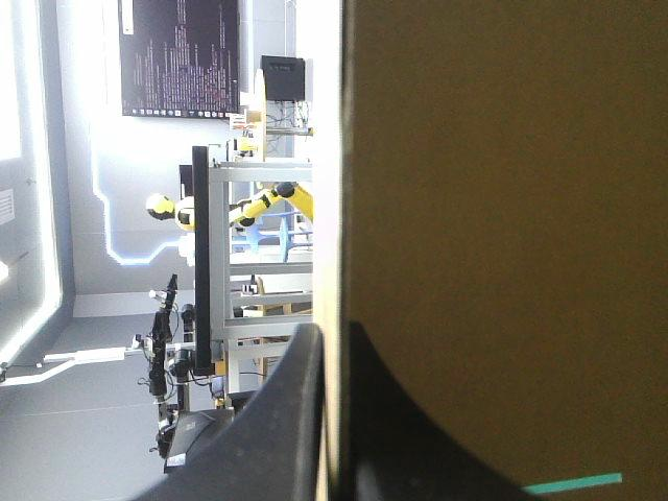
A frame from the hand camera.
the spot at pixel <36, 398> camera depth = 4.0 m
the spot at pixel <99, 24> distance from lens = 4.6 m
d(the spot at pixel <172, 53>, the spot at pixel <54, 96>) = 1.1 m
the spot at pixel <129, 214> depth (from camera) = 5.0 m
true distance the spot at pixel <99, 24> to the spot at pixel <61, 20> = 0.3 m
true distance the spot at pixel <36, 398> to the spot at pixel <27, 137> = 2.2 m
lens-to-spot at pixel <27, 137> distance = 4.5 m
